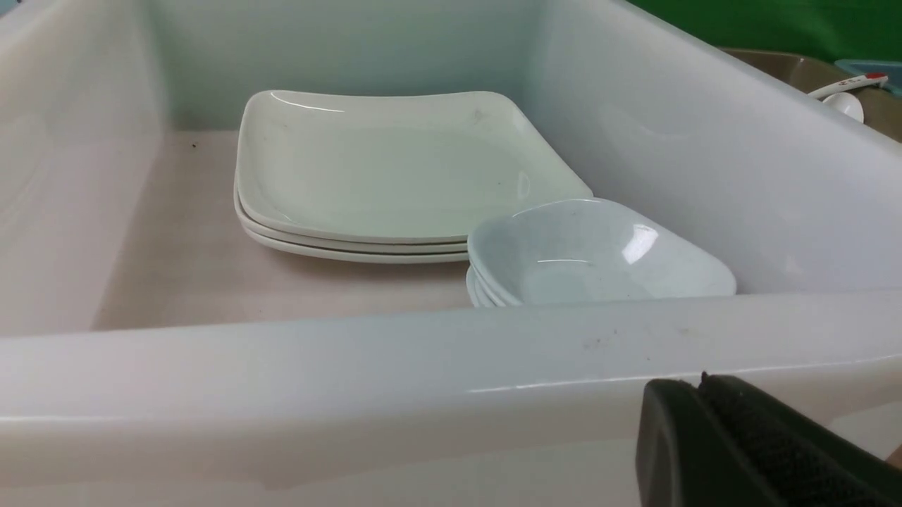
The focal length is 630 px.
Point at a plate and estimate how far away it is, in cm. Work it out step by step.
Pixel: (368, 170)
Endpoints: (237, 167), (569, 168)
Size in the image = sqrt((569 - 237)**2 + (168 - 167)**2) = 332 px
True size ~ 23.6 cm
Depth = focal length * true size / size in the image = 630 * 23.6 / 332 = 44.8 cm
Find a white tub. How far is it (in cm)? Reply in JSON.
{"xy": [465, 407], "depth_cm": 13.3}
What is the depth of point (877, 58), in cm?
68.0
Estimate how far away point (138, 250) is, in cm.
40.7
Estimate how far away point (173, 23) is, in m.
0.505
